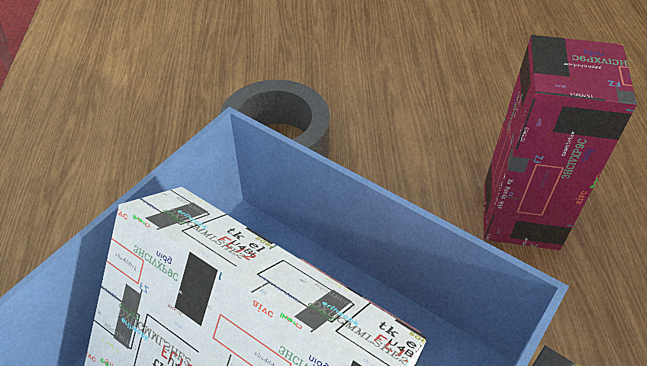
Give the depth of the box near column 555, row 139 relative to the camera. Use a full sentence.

The box near column 555, row 139 appears at a camera distance of 474 mm.

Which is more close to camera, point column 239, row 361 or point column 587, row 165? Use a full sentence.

Between point column 587, row 165 and point column 239, row 361, the nearer to the camera turns out to be point column 239, row 361.

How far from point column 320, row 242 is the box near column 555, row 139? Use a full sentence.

A straight line from the box near column 555, row 139 to point column 320, row 242 would be 222 mm long.

